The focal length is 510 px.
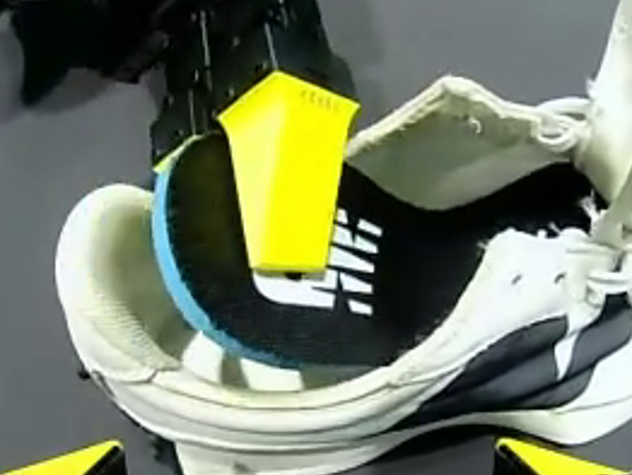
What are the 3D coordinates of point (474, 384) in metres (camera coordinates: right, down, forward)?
(0.043, 0.039, 0.130)

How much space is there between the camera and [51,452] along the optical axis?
0.645 ft

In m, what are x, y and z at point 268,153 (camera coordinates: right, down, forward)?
(-0.010, -0.018, 0.106)

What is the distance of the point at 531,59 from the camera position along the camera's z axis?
1.023ft

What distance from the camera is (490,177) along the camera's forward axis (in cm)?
15.8

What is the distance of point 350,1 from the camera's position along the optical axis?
362 millimetres

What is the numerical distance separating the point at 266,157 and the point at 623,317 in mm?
124

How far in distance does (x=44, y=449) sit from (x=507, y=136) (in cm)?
22.8

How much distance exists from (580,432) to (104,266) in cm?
17.7

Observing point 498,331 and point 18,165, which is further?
point 18,165

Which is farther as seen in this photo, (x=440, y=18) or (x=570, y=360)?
(x=440, y=18)

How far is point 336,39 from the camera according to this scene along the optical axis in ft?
1.098

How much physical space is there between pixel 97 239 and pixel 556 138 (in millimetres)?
133

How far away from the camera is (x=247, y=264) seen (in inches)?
4.25

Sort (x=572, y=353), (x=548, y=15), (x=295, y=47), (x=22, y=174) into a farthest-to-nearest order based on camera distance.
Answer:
(x=548, y=15), (x=22, y=174), (x=572, y=353), (x=295, y=47)

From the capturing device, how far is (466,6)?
1.150 feet

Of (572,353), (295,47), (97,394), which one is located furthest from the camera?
(97,394)

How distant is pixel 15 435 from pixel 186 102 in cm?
18.2

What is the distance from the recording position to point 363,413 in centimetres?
12.2

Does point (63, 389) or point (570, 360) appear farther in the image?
point (63, 389)

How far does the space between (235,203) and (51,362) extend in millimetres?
171

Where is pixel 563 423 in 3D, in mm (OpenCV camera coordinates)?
(93, 68, 167)

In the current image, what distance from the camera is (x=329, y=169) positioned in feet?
0.360
